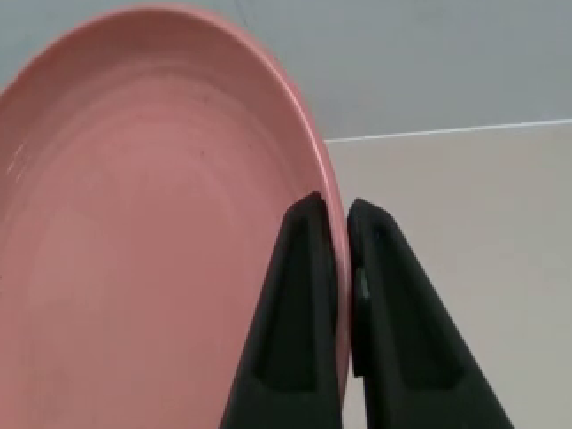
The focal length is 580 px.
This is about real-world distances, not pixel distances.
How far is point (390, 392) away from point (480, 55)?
26.05 inches

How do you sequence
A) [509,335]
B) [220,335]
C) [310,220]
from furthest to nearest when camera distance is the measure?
[509,335], [220,335], [310,220]

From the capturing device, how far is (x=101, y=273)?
0.555 ft

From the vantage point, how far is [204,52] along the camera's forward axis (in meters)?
0.150

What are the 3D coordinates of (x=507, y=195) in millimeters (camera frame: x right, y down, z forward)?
(222, -18, 575)

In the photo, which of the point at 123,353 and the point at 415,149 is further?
the point at 415,149

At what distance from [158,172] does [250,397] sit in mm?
100

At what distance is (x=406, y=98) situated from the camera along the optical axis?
74.4cm

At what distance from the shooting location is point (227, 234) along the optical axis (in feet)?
0.487

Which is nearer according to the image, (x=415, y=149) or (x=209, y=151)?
(x=209, y=151)

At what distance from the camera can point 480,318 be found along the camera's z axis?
45.8cm

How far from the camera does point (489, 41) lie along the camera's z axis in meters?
0.653

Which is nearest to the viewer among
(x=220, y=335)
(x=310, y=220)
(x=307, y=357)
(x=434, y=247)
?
(x=307, y=357)

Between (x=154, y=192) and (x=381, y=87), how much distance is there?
62.5cm

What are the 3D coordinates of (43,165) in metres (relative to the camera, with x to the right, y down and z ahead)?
(-0.076, -0.015, 0.182)

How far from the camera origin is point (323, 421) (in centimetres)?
7.2

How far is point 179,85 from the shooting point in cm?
15.9

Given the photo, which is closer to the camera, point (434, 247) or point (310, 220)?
point (310, 220)

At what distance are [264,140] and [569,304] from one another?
0.383 meters

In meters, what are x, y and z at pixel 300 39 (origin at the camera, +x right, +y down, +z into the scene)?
(0.018, -0.226, 0.754)

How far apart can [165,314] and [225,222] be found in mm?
31

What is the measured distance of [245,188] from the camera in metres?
0.146

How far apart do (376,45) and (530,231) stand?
12.39 inches
